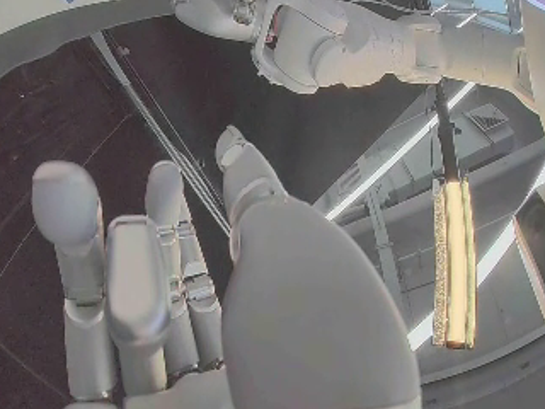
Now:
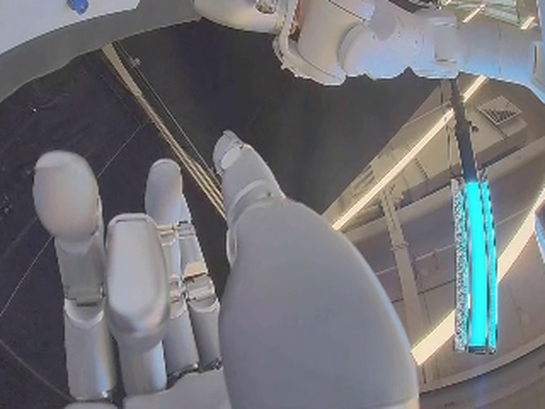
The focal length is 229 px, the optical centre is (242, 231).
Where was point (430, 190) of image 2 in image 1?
[415, 191]
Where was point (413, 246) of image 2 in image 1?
[397, 245]
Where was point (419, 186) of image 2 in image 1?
[405, 187]
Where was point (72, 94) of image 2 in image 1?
[60, 81]
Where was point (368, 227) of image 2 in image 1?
[354, 225]
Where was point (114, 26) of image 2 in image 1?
[103, 15]
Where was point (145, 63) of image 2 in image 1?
[133, 53]
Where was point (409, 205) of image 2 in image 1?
[395, 205]
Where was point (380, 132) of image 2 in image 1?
[366, 131]
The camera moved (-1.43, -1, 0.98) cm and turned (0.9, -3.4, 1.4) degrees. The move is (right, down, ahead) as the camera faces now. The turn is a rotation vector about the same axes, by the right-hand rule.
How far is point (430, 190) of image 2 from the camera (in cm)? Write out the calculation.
In image 1: (415, 191)
Lens distortion: too large to triangulate
Depth by eye ~ 270.7 cm
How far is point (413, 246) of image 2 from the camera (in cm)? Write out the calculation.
In image 1: (397, 245)
Lens distortion: too large to triangulate
Depth by eye ~ 243.7 cm
